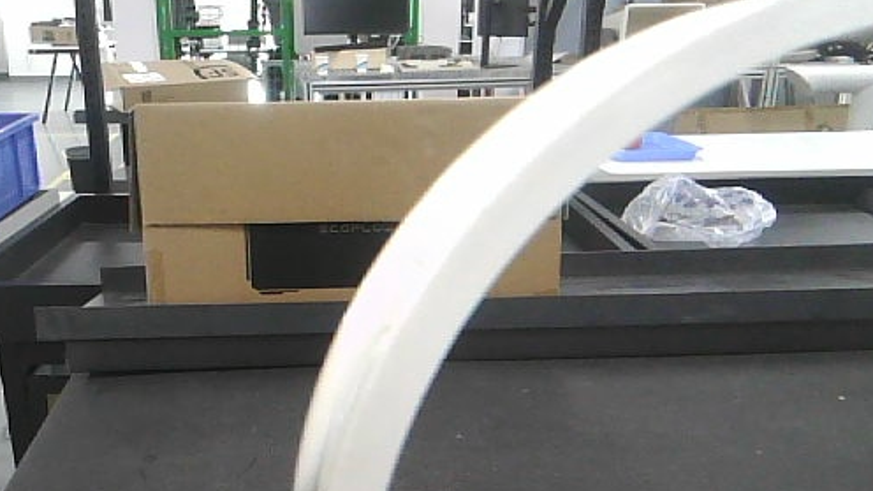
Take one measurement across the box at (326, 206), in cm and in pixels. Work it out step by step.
Real size: about 21.3 cm
Opposite edges: (325, 103), (328, 300)
Size in pixels = sqrt((328 - 325)^2 + (300 - 103)^2) = 197 px
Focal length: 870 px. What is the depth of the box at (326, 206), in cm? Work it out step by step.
Distance = focal length * real size / size in pixels = 870 * 21.3 / 197 = 94.1 cm
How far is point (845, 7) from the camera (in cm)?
8.8
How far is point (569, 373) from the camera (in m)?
0.946
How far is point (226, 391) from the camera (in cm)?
92.0
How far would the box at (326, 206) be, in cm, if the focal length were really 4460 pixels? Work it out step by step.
Distance = focal length * real size / size in pixels = 4460 * 21.3 / 197 = 482.2 cm
